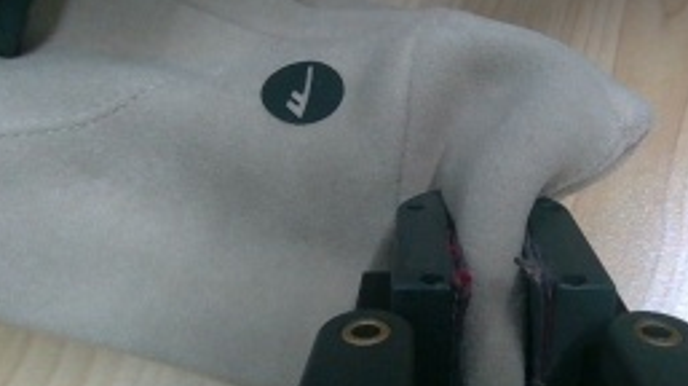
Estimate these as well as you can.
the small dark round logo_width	0.8 inches
